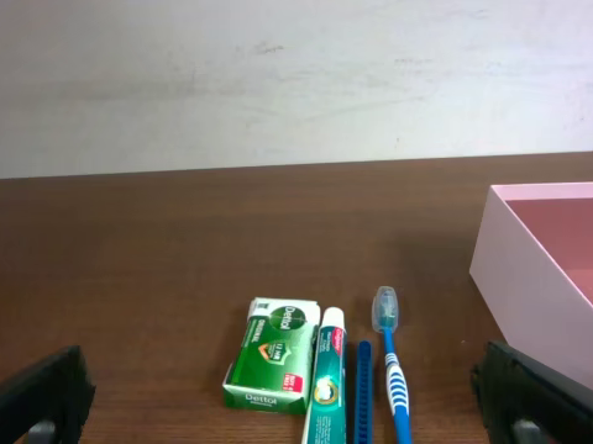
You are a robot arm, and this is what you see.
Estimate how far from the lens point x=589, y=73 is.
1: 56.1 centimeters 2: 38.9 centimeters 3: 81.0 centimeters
1
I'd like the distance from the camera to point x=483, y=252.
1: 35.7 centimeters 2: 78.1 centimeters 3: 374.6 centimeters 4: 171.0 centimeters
1
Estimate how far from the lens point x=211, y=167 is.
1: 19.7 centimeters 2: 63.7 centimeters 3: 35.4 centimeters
2
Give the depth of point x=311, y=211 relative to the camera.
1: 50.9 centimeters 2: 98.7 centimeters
1
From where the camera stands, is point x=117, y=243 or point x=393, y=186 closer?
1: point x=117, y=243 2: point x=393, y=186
1
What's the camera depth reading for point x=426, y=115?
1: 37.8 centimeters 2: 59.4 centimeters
2
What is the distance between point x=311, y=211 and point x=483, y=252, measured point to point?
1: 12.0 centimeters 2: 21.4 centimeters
2
